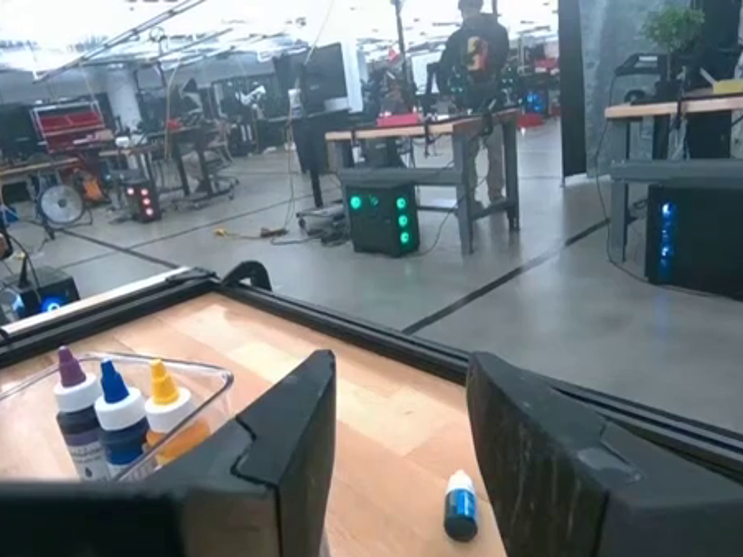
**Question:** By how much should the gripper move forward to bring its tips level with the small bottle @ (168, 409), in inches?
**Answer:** 6.4 inches

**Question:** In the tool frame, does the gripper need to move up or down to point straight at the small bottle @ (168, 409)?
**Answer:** Down

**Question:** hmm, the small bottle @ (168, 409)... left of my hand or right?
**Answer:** Left

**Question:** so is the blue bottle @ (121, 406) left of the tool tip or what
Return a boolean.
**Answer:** True

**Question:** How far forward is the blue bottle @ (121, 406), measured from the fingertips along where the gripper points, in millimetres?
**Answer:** 172 millimetres

